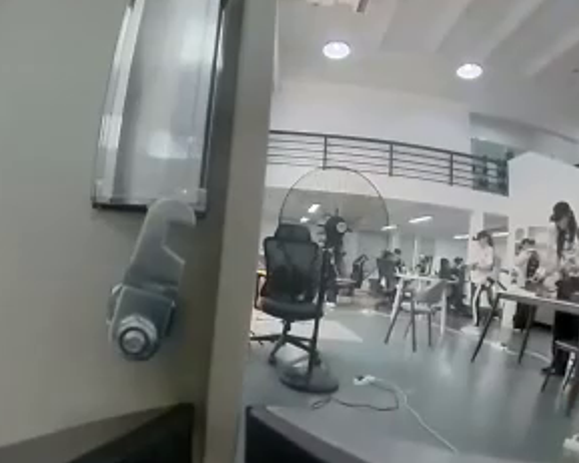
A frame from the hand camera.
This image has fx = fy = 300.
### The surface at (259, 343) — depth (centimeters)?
Somewhere near 254cm.

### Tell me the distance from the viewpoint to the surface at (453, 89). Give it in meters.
Its depth is about 5.42m.

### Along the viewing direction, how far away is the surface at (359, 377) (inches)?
Looks like 84in.

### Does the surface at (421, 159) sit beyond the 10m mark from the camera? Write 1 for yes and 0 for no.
0

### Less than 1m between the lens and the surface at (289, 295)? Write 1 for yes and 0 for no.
0

